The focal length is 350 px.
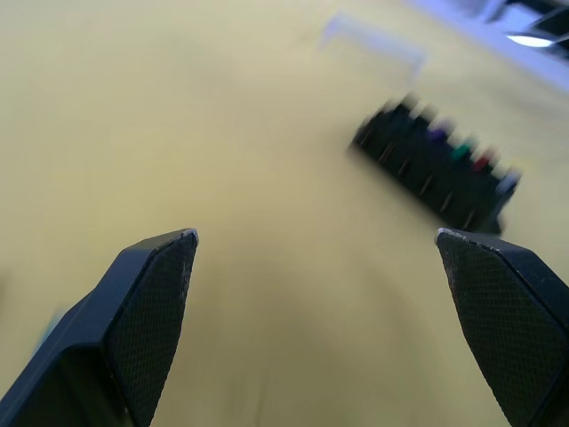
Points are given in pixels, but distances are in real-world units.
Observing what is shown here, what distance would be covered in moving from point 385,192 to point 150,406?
0.584 feet

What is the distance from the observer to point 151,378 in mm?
70

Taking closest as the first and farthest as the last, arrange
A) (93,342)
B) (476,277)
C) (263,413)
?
(93,342) → (476,277) → (263,413)

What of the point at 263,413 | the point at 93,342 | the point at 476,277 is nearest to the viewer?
the point at 93,342

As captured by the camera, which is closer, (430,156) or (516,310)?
(516,310)

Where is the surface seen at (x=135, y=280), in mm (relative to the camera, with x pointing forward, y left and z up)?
(66, 28, -13)

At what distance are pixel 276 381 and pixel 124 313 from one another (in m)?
0.072

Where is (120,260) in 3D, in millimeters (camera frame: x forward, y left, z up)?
(72, 34, -10)

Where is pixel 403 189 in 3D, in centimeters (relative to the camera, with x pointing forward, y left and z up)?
(21.6, -7.3, 1.3)

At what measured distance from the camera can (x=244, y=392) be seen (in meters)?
0.111

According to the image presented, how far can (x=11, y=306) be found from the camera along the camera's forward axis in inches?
4.63

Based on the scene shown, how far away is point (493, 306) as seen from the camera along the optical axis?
0.075 m

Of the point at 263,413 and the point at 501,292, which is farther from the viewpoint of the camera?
the point at 263,413

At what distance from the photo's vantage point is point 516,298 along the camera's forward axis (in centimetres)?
6.8

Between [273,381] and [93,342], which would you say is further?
[273,381]

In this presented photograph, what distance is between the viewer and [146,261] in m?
0.071

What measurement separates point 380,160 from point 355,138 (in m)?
0.024

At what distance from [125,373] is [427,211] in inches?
7.29

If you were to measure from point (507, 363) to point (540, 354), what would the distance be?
0.011 metres

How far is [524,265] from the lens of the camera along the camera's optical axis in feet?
0.232

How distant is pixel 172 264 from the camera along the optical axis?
0.083m

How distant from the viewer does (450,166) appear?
0.656ft

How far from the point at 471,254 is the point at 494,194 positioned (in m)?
0.126
